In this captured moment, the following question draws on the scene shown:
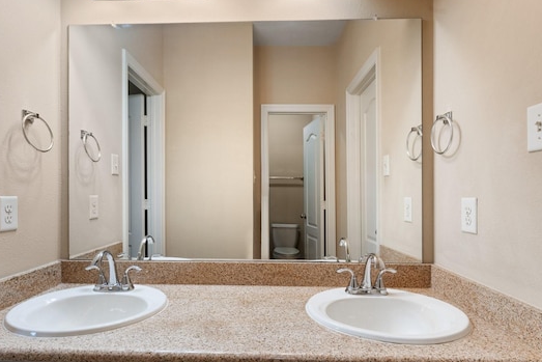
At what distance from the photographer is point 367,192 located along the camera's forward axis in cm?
135

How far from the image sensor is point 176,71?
134 centimetres

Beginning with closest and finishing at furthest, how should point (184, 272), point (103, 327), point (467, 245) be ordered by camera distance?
point (103, 327) → point (467, 245) → point (184, 272)

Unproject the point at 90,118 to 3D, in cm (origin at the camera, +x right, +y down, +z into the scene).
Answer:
(-81, -28, 131)

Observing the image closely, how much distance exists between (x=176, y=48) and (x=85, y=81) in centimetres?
43

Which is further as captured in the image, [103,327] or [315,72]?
[315,72]

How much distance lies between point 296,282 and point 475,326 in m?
0.61

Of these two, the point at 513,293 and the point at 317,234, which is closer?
the point at 513,293

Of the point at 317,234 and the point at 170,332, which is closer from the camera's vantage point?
the point at 170,332

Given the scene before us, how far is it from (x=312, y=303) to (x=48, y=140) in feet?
4.00

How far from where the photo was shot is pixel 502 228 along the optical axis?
908 millimetres

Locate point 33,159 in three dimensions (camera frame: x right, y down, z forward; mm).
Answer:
(-914, -83, 1108)

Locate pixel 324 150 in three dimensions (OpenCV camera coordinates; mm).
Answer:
(234, -131, 1364)

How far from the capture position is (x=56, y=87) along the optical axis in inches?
49.1

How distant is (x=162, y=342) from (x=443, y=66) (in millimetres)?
1373

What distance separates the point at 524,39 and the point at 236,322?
3.62 ft

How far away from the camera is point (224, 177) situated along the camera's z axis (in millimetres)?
1349

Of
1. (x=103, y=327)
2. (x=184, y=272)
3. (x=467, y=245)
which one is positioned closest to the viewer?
(x=103, y=327)

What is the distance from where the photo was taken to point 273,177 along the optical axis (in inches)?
53.7

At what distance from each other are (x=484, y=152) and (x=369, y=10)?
76cm

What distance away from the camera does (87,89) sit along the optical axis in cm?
131

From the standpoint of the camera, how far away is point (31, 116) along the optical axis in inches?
42.2

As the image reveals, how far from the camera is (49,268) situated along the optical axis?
1156 millimetres
